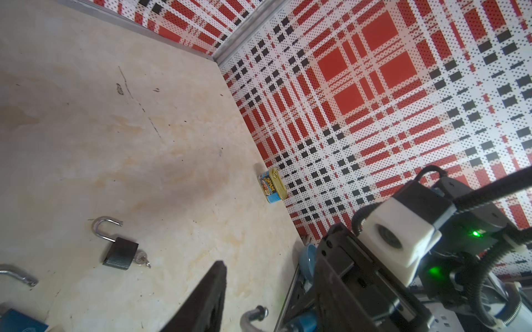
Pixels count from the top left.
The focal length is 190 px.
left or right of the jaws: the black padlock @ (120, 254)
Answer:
left
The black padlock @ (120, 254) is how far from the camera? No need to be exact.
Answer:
approx. 24 cm
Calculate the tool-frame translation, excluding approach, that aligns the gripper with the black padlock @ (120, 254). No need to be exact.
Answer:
left 19 cm; down 12 cm
